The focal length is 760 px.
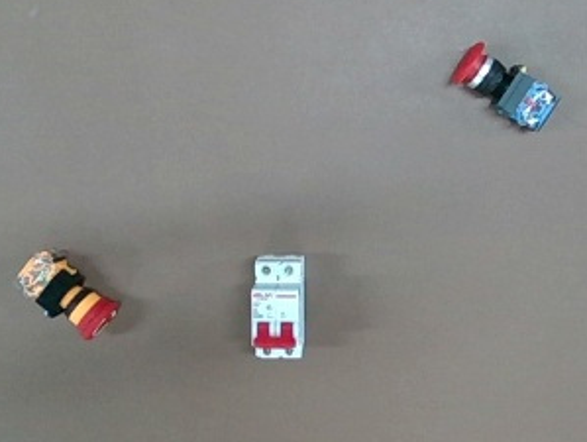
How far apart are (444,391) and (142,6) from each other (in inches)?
15.81

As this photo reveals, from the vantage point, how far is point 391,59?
0.600 meters

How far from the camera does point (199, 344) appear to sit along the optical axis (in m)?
0.649

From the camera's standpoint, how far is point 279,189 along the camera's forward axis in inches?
24.56

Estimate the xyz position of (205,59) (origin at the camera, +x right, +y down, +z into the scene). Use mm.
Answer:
(-70, -129, 613)

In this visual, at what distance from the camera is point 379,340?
636mm

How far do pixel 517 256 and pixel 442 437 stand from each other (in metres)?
0.168

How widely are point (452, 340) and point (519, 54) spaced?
24.2 centimetres

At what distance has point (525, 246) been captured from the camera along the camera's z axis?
2.014 ft

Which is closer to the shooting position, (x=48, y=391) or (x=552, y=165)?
(x=552, y=165)

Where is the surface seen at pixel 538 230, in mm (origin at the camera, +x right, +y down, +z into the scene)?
(202, 8, 611)

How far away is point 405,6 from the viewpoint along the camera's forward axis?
0.593m

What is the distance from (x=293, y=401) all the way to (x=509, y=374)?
7.23 inches

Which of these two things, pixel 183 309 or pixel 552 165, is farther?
pixel 183 309

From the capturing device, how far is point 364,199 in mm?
619

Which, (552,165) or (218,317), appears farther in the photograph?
(218,317)

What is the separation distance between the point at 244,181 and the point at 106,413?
231 mm

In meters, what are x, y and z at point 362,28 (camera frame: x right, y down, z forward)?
(0.055, -0.153, 0.599)

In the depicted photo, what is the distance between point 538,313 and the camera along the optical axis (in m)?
0.621

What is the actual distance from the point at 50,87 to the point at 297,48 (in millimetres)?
202

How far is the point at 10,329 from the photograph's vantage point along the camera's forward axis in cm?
66.0
